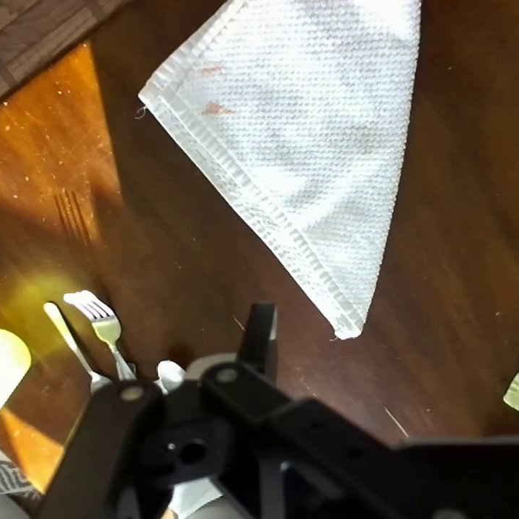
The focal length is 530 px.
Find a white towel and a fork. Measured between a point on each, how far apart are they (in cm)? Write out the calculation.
White towel: at (277, 96), depth ≈ 39.7 cm
Fork: at (82, 300), depth ≈ 50.3 cm
Difference across the image ≈ 25.2 cm
Depth difference = 50.3 - 39.7 = 10.6 cm
Straight-line distance = sqrt(difference across the image^2 + depth difference^2) = sqrt(25.2^2 + 10.6^2) = 27.3 cm
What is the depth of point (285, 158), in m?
0.417
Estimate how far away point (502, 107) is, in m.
0.385
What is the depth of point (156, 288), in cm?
48.8
